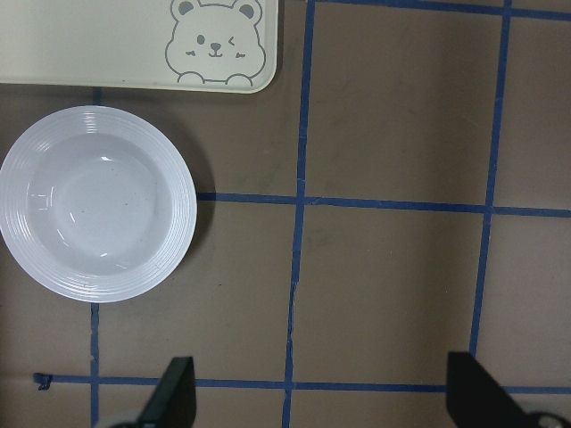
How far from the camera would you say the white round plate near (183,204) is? 18.5 in.
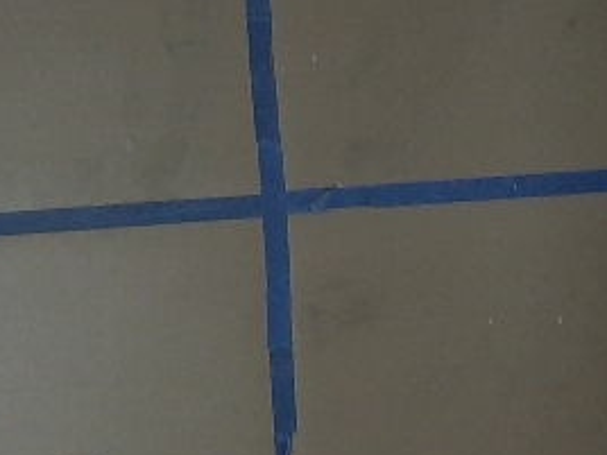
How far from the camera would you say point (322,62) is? 16.2 in.
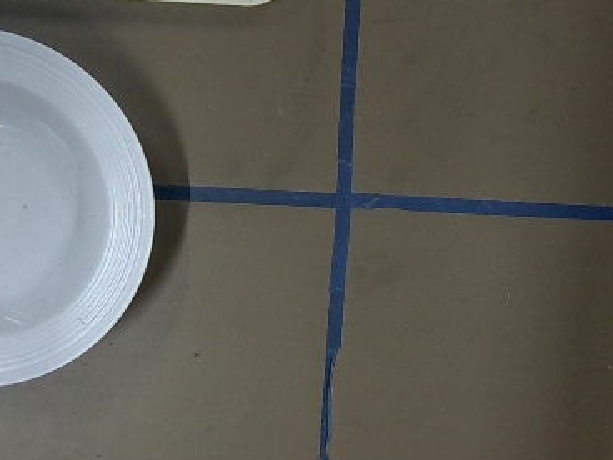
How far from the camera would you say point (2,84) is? 18.7 in.
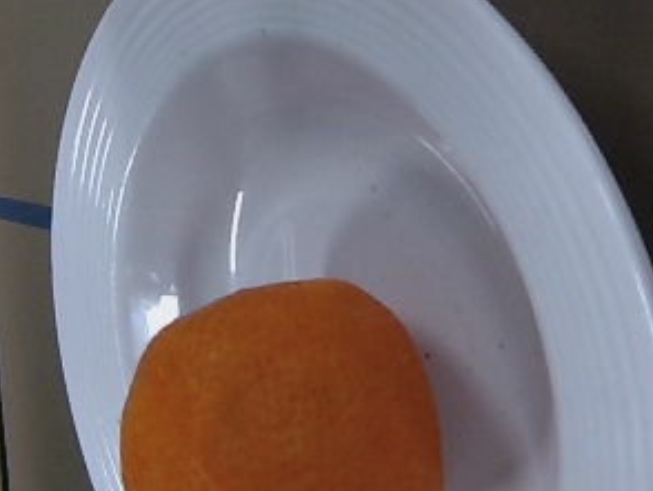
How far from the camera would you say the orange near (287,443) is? 8.3 in.
